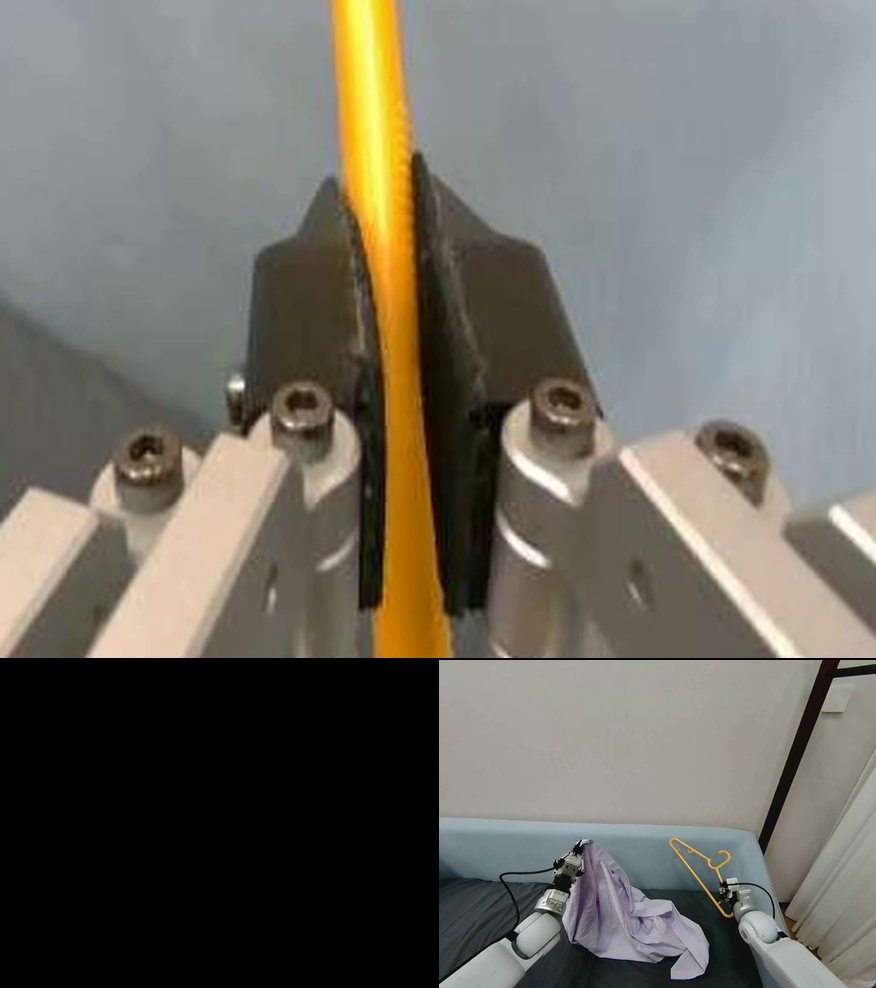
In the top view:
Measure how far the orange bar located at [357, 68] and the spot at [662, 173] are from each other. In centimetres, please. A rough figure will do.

31 centimetres.

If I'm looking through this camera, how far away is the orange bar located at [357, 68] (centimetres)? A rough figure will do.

13 centimetres.

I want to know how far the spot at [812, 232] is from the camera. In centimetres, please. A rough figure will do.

39 centimetres.

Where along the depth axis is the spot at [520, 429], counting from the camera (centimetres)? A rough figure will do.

9 centimetres.

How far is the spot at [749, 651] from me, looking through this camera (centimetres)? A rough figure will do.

7 centimetres.

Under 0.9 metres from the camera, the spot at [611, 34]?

Yes.

